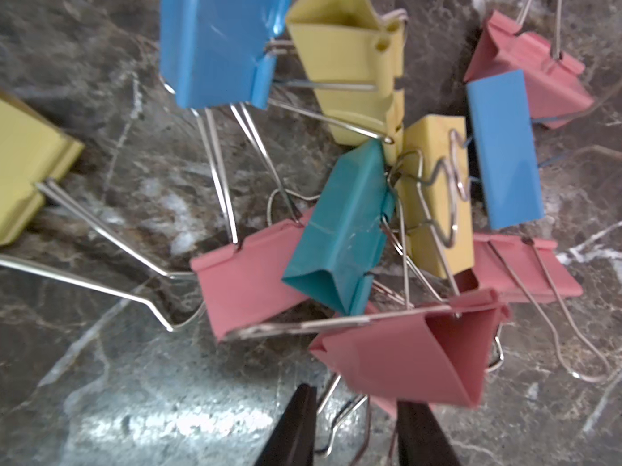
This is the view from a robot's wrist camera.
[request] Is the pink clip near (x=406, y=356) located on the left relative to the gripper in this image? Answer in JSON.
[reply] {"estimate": false}
